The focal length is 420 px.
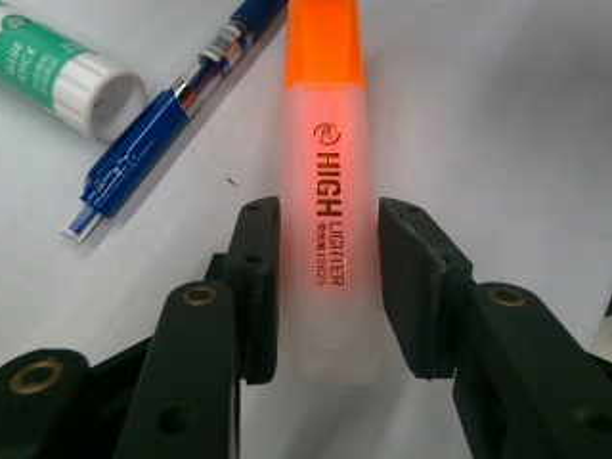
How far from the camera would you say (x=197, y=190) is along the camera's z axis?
0.446ft

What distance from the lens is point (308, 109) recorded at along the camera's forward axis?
3.97 inches

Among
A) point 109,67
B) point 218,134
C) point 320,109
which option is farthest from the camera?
point 218,134

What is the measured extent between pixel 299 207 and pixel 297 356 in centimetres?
3.2

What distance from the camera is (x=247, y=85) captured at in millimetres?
153

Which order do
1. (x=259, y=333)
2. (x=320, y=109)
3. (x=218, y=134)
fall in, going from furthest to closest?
(x=218, y=134) > (x=320, y=109) > (x=259, y=333)

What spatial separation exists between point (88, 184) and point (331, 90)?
0.079m

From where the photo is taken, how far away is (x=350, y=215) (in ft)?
0.303

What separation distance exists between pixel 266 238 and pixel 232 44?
0.092 meters

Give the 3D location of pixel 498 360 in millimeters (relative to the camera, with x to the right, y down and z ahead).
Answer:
(29, 19, 62)

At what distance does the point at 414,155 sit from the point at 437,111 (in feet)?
0.072

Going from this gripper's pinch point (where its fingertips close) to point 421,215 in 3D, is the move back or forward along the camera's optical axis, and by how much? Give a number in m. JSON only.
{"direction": "back", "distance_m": 0.018}

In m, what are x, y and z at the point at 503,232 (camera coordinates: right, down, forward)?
(0.066, 0.001, 0.138)

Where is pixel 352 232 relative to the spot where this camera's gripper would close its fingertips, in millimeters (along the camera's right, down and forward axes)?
(2, -6, -21)

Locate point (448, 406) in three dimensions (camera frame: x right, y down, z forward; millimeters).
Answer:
(40, 50, 117)

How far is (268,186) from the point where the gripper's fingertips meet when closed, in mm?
39

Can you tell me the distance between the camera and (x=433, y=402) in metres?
0.117

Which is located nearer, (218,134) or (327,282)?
(327,282)

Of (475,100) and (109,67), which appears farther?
(475,100)

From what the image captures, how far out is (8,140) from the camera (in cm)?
13.8

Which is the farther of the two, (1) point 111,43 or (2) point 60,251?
(1) point 111,43

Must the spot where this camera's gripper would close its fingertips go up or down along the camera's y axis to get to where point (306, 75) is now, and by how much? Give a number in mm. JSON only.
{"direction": "up", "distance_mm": 45}

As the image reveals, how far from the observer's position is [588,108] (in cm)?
16.0

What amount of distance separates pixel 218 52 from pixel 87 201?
0.067 metres

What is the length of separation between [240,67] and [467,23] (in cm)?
9.7

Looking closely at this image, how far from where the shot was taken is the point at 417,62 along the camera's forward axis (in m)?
0.162

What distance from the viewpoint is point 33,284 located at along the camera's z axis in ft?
0.398
